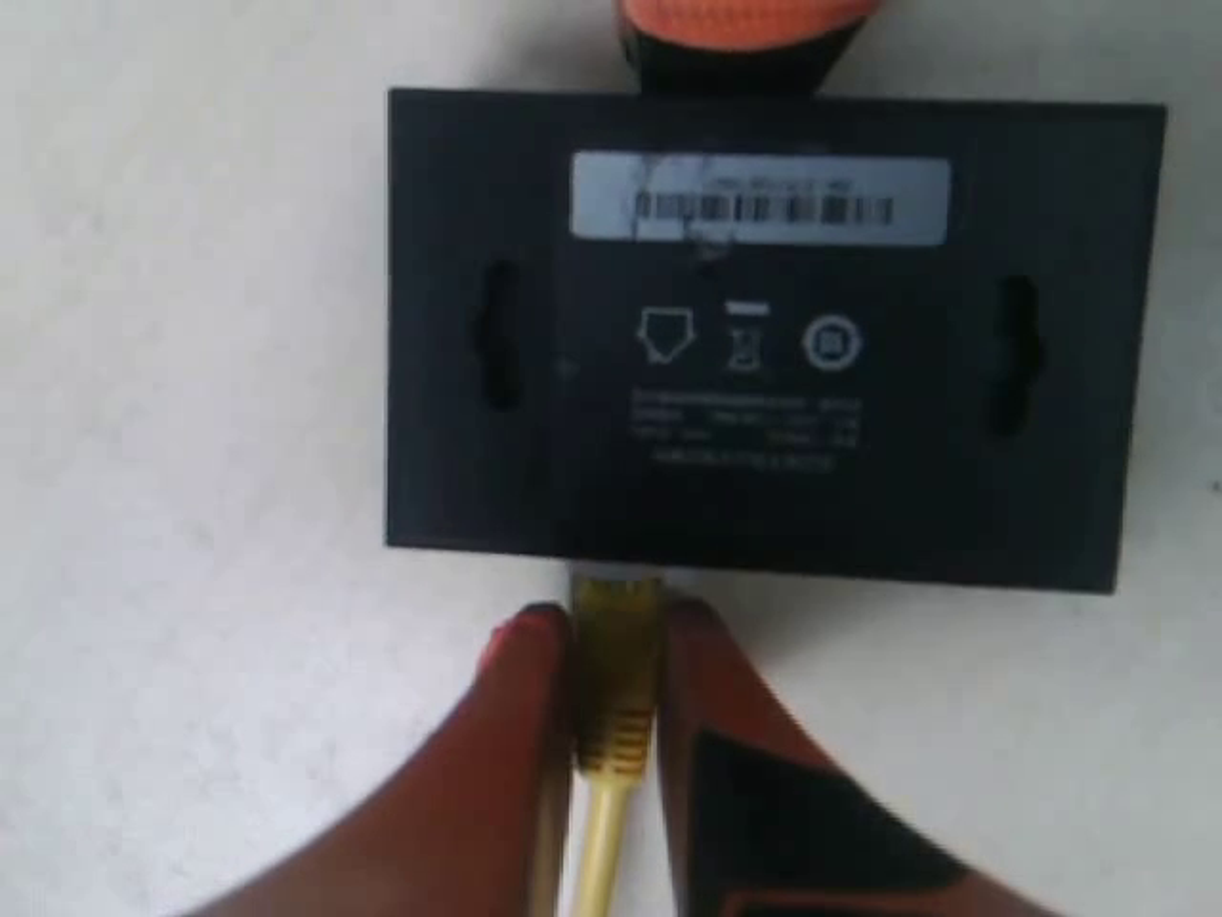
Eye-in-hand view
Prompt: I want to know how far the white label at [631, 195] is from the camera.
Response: 0.105m.

